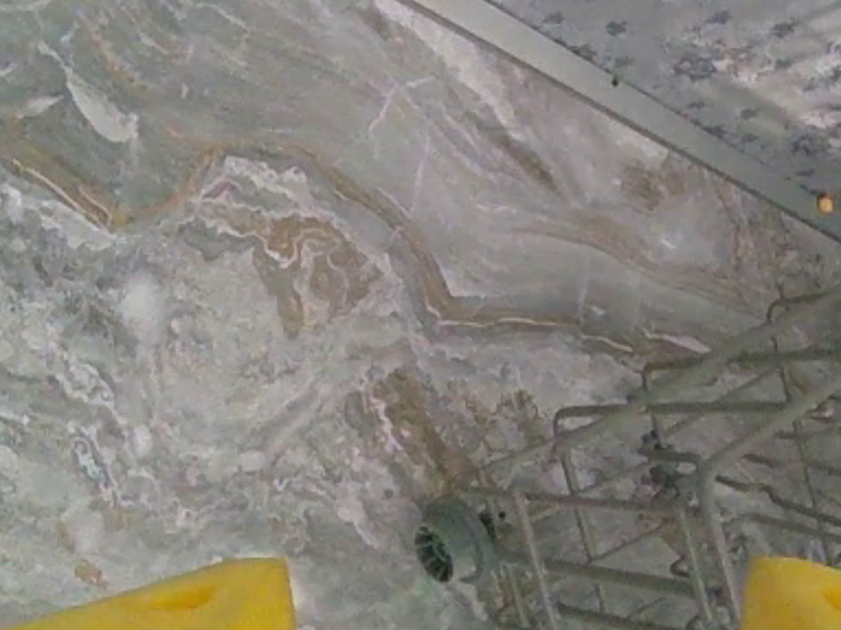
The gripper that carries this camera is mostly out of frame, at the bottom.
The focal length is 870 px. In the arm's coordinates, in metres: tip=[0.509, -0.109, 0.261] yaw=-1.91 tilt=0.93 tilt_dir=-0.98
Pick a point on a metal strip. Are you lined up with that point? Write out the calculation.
Metal strip: pixel (453, 1)
Where the gripper would land, going straight down: (50, 535)
Gap right in the picture ~ 0.150 m
Gap up in the picture ~ 0.250 m
Picture right, in the arm's axes = (cos(yaw), sin(yaw)) = (cos(-1.91), sin(-1.91)) = (-0.333, -0.943)
Picture up, in the arm's axes = (-sin(yaw), cos(yaw)) = (0.943, -0.333)
Move = gap right * picture right + gap up * picture up = 0.150 * (-0.333, -0.943) + 0.250 * (0.943, -0.333) = (0.186, -0.225) m
Goal = tip + move = (0.509, -0.109) + (0.186, -0.225) = (0.695, -0.334) m
Distance to move = sqrt(0.186**2 + (-0.225)**2) = 0.292 m
Lined up (within 0.02 m)? 0.292 >= 0.02, so no
